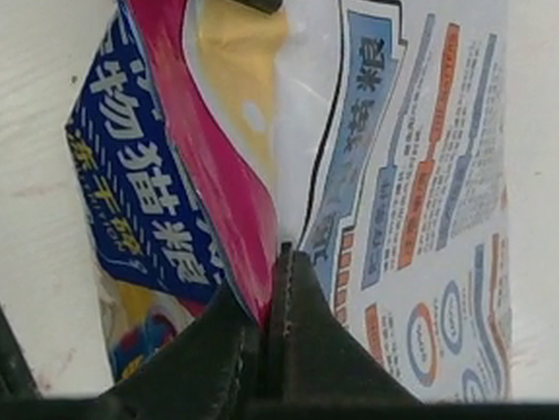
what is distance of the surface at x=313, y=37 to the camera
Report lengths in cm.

I'd estimate 14.5 cm.

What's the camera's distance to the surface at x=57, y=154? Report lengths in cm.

About 40.9 cm.

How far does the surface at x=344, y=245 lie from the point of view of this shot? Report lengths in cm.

The surface at x=344, y=245 sits about 17.9 cm away.

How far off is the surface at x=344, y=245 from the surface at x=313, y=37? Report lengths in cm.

Around 5.4 cm.

